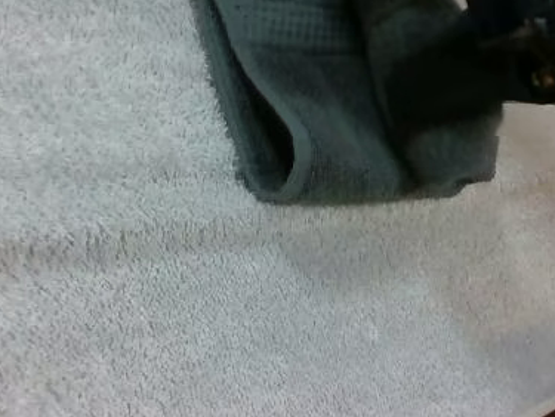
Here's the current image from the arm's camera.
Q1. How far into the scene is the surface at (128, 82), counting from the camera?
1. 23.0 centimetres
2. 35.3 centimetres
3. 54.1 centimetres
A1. 2

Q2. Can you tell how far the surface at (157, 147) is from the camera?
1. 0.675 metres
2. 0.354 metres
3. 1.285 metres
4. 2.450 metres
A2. 2

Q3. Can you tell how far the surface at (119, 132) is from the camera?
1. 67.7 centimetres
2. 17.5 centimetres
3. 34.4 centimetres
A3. 3

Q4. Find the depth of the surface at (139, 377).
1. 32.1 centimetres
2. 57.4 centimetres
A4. 1

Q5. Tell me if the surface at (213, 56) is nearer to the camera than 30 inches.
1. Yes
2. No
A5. 1

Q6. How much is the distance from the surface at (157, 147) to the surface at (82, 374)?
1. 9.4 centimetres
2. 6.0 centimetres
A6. 1

